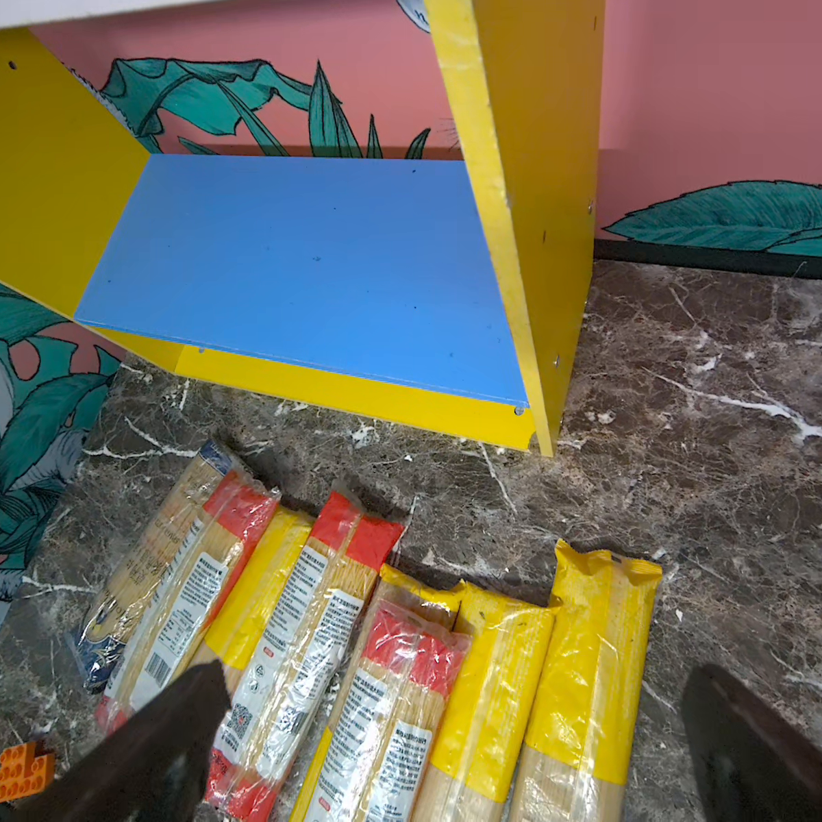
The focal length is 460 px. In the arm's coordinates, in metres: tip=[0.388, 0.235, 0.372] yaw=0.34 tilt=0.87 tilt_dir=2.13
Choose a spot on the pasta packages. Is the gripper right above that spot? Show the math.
Pasta packages: pixel (340, 641)
Going straight down, the gripper lands at: (549, 634)
Offset right in the image: about -0.195 m
Offset up in the image: about -0.008 m
Image right, in the arm's axes = (cos(yaw), sin(yaw)) = (cos(0.34), sin(0.34)) = (0.943, 0.333)
Image up, in the arm's axes = (-sin(yaw), cos(yaw)) = (-0.333, 0.943)
Move = offset right * image right + offset up * image up = -0.195 * (0.943, 0.333) + (-0.008) * (-0.333, 0.943) = (-0.181, -0.072) m
New position = tip + move = (0.388, 0.235) + (-0.181, -0.072) = (0.207, 0.163) m
Distance to move = sqrt((-0.181)^2 + (-0.072)^2) = 0.195 m
Lined up (within 0.02 m)? 0.195 >= 0.02, so no
